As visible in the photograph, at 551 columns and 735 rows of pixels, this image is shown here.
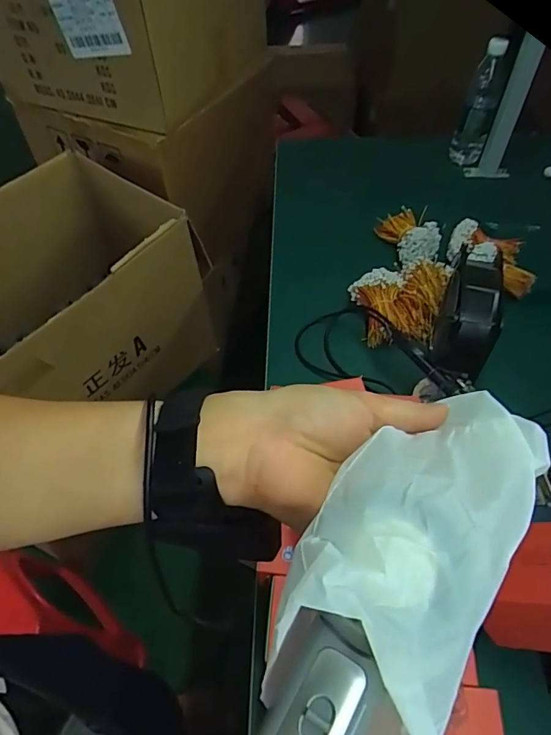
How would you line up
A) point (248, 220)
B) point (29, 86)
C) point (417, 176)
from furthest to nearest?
point (248, 220) → point (417, 176) → point (29, 86)

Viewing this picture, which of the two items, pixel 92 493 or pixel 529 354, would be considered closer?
pixel 92 493

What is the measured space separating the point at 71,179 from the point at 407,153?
0.77m

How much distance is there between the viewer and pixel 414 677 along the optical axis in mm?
145

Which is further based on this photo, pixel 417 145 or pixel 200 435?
pixel 417 145

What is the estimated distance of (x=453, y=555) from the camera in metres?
0.17

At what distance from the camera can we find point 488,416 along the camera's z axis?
259mm

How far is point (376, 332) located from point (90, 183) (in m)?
0.69

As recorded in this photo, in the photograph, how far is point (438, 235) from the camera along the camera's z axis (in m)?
0.80

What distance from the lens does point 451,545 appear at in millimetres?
167

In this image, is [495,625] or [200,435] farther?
[495,625]

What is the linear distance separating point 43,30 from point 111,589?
124.7cm

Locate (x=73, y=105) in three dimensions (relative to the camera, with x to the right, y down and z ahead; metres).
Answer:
(-0.430, -0.559, 1.032)

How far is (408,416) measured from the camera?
268mm

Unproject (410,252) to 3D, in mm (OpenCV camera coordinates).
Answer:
(227, -194, 813)

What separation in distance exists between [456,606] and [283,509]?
8.9cm

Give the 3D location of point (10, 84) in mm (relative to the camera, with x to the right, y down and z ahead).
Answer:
(-589, -627, 1075)

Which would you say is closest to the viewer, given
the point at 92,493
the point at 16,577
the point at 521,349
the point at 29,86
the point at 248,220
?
the point at 92,493

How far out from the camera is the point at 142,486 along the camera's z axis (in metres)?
0.23

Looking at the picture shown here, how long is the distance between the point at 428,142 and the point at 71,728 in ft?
3.85

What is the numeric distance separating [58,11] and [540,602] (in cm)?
114.4

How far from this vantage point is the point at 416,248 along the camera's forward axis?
0.81m

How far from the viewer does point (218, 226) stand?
211.6 centimetres
